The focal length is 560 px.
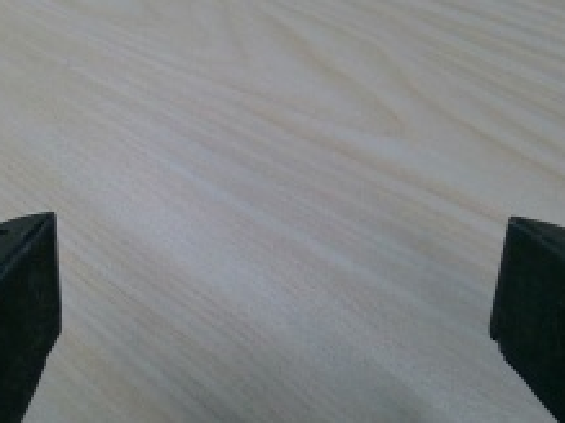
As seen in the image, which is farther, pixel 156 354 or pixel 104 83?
pixel 104 83

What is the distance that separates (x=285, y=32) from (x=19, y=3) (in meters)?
0.101

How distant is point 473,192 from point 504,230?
13mm

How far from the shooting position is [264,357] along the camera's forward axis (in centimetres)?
13.3

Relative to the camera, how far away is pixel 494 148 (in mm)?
168

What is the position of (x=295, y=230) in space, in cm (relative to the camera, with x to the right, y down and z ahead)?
(0.3, 0.5, 15.2)

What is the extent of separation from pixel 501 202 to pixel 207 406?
9.5 cm

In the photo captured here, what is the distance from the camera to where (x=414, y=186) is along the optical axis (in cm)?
16.0

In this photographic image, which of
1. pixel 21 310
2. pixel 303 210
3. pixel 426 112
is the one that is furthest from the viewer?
pixel 426 112

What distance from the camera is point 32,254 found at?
81mm

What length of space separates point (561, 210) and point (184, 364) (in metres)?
0.107

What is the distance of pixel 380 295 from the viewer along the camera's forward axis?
143 millimetres

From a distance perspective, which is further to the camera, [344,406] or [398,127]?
[398,127]

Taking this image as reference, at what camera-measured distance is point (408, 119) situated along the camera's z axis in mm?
174

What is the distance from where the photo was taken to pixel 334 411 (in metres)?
0.127

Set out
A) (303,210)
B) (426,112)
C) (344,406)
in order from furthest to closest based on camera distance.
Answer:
(426,112) → (303,210) → (344,406)

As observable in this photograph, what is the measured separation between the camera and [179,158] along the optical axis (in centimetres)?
16.3

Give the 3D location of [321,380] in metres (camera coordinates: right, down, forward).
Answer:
(0.008, 0.039, 0.131)

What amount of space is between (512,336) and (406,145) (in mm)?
82

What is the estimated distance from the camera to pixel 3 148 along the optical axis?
0.163 m

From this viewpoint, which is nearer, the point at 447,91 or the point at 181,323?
the point at 181,323

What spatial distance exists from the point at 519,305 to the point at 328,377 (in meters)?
0.051

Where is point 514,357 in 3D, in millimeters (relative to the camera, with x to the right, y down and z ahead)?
(37, 24, 96)
